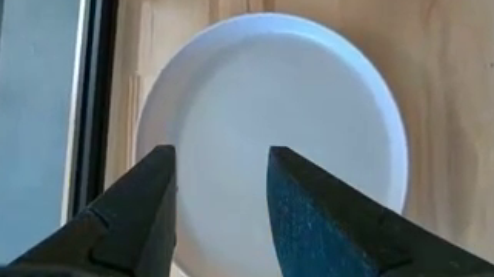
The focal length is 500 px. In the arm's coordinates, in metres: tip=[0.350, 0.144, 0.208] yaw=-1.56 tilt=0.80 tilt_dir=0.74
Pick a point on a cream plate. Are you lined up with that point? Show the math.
Cream plate: pixel (240, 133)
Where the gripper would land if lowered vertically: (417, 182)
Gap right in the image ≈ -0.109 m
Gap up in the image ≈ 0.035 m
Image right, in the arm's axes = (cos(yaw), sin(yaw)) = (cos(-1.56), sin(-1.56)) = (0.011, -1.000)
Image up, in the arm's axes = (-sin(yaw), cos(yaw)) = (1.000, 0.011)
Move = gap right · image right + gap up · image up = -0.109 · (0.011, -1.000) + 0.035 · (1.000, 0.011) = (0.034, 0.109) m
Goal = tip + move = (0.350, 0.144) + (0.034, 0.109) = (0.384, 0.253) m
Length of the move = √(0.034² + 0.109²) = 0.114 m
Lined up (within 0.02 m)? 0.114 ≥ 0.02, so no
